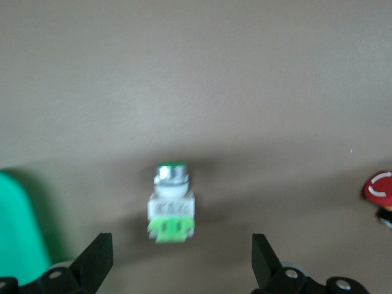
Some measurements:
the red cap near (379, 188) offset from gripper (L/R) (millimeters) = 174 right
fingers-to-red cap near (379, 188) vertical offset, gripper frame (millimeters) = 23 up
fingertips to the green button near (171, 209) (millimeters) = 26
sensor-to-red cap near (379, 188) distance (millimeters) = 211
